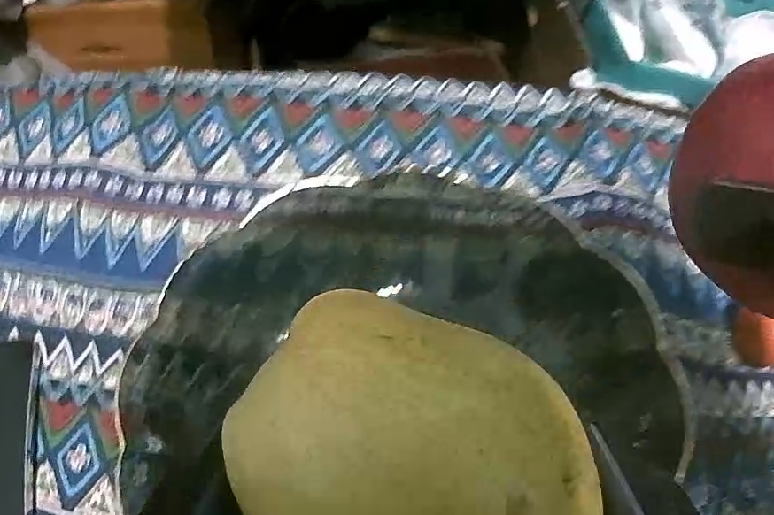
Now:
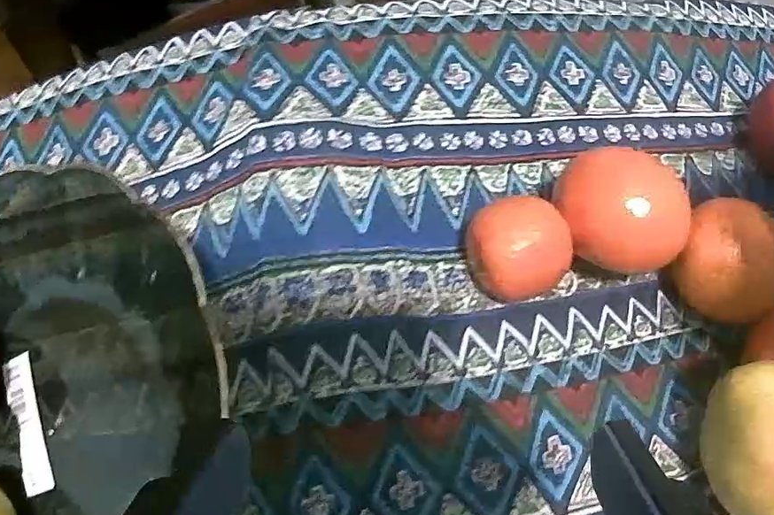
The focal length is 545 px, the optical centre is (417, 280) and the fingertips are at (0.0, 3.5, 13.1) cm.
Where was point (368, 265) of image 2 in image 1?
[680, 320]
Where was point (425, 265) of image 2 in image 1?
[709, 329]
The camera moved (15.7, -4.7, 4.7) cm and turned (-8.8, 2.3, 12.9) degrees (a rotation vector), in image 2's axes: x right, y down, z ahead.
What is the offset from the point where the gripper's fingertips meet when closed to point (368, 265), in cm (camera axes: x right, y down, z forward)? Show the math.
Match in image 1: (680, 320)
Lens distortion: too large to triangulate
Depth by eye ≈ 24.1 cm
Right of the camera = (x - centre x) × depth / focal length = (368 - 417) × 24.1 / 545 = -2.2 cm
Down from the camera = (y - centre y) × depth / focal length = (265 - 280) × 24.1 / 545 = -0.7 cm
Offset = (right, down, depth) - fingertips = (-2.2, -0.7, 24.1) - (0.0, 3.5, 13.1) = (-2.2, -4.2, 11.0) cm
Between the fingers? no
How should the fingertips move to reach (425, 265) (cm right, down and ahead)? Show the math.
Match in image 1: (709, 329)
Lens distortion: too large to triangulate
Depth by eye ≈ 25.0 cm
Right of the camera = (x - centre x) × depth / focal length = (425 - 417) × 25.0 / 545 = 0.4 cm
Down from the camera = (y - centre y) × depth / focal length = (265 - 280) × 25.0 / 545 = -0.7 cm
Offset = (right, down, depth) - fingertips = (0.4, -0.7, 25.0) - (0.0, 3.5, 13.1) = (0.4, -4.2, 11.9) cm
Between the fingers? no
